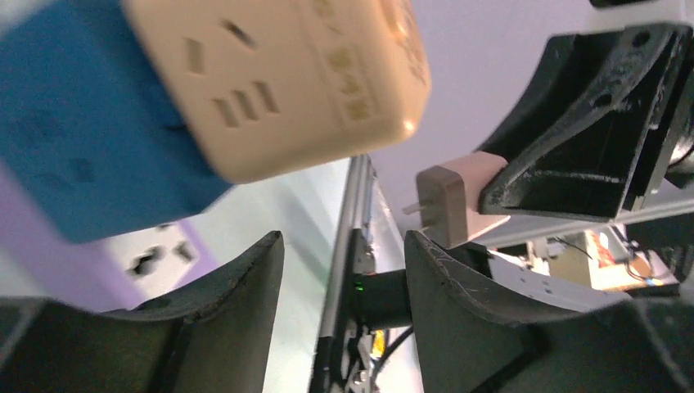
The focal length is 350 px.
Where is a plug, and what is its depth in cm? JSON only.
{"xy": [452, 183], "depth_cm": 17.6}
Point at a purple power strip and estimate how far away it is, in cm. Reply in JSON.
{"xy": [73, 269], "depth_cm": 13.5}
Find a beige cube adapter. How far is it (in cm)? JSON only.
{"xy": [295, 75], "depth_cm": 7.9}
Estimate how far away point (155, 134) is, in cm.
9.2
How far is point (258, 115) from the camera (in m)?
0.09
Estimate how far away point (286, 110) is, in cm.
8.4
